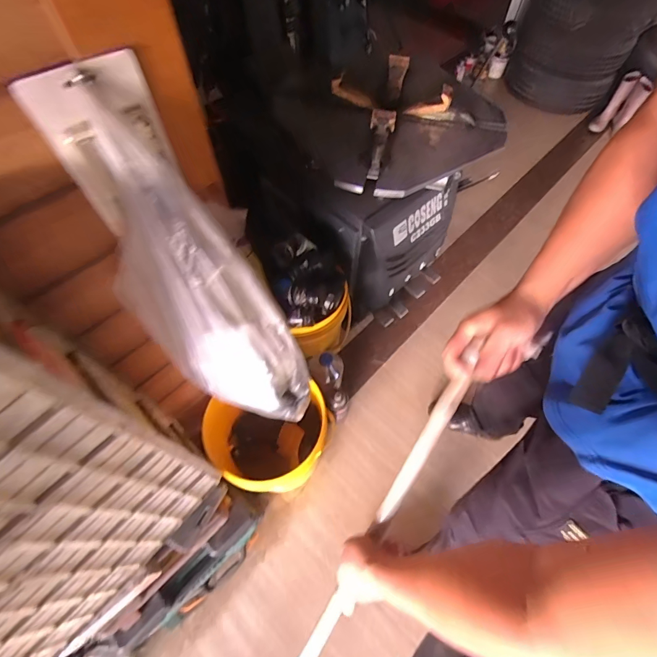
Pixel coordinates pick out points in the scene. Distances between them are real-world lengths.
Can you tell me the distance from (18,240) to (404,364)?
117.0 centimetres

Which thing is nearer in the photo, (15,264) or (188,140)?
(15,264)

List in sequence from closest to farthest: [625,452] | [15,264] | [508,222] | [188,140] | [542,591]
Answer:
[542,591] < [625,452] < [15,264] < [188,140] < [508,222]

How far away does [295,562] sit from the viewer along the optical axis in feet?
3.67

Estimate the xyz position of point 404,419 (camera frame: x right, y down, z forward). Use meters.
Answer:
(0.272, 0.321, 1.316)

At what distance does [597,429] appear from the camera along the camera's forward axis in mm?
361

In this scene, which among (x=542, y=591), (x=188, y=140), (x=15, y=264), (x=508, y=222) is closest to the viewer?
(x=542, y=591)

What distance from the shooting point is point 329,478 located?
1.22 m

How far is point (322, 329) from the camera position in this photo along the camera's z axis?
1.08 meters

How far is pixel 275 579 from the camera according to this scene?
1094 mm

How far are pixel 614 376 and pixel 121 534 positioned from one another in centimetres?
74.6

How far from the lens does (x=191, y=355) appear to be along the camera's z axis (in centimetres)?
56.0

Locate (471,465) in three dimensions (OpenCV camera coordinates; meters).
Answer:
(0.457, 0.434, 1.173)

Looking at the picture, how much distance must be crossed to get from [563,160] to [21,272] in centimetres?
247.9

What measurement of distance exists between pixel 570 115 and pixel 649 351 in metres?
2.65

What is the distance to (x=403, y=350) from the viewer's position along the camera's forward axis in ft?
4.61

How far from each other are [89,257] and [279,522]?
3.210 feet

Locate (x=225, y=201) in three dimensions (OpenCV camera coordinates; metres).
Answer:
(-0.155, -0.193, 0.564)

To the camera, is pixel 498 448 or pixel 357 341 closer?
pixel 498 448

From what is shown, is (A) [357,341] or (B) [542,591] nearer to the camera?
(B) [542,591]

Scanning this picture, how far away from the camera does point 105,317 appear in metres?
0.56

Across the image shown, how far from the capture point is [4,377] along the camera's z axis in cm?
29.9

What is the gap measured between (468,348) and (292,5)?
1.34 metres
